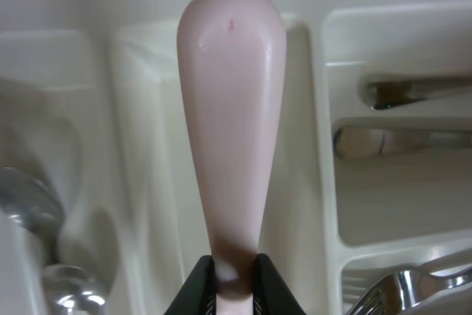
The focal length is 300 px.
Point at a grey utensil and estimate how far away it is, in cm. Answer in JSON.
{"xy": [75, 290], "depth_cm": 15.2}
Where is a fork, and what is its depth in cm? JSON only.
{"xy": [407, 286], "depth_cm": 17.6}
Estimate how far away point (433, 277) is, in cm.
17.8
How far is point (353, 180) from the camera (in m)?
0.167
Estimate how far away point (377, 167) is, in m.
0.169
